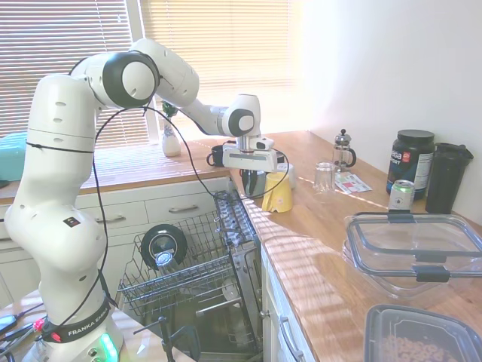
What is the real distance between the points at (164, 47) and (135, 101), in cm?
18.1
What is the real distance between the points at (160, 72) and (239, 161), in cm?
46.0
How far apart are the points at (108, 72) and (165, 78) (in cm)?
15.5
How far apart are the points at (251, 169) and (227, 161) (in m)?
0.095
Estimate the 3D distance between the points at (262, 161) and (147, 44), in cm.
50.9
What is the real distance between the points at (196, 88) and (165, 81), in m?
0.091
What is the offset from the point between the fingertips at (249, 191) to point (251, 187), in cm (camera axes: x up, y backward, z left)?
1.7, 2.3, -0.7
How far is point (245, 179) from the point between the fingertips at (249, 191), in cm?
5.1
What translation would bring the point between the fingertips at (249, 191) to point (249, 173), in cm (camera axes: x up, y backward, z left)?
6.8, 3.8, 0.1
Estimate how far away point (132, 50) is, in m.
0.634
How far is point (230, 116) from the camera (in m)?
0.875
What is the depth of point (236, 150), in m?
1.033
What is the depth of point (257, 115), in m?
0.962
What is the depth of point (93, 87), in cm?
57.0
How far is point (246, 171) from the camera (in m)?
1.051
